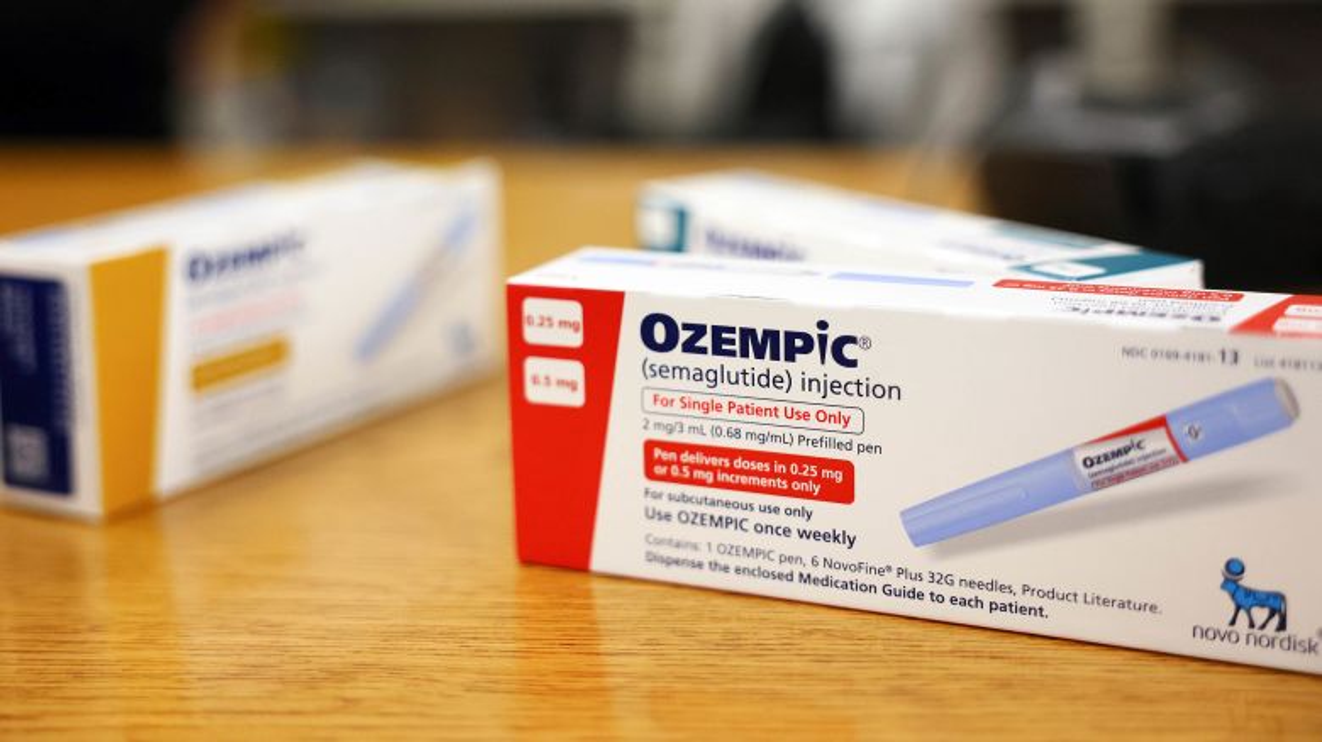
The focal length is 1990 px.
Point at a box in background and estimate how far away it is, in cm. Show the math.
Position in the image: (882, 232)
Edge pixels: (638, 202), (1202, 273)
Size in pixels = sqrt((1202 - 638)**2 + (273 - 202)**2) = 568 px
Actual size ~ 15.5 cm
Distance from the camera = focal length * actual size / size in pixels = 1990 * 15.5 / 568 = 54.3 cm
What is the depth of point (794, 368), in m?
0.464
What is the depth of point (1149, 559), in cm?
44.5
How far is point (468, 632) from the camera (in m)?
0.462
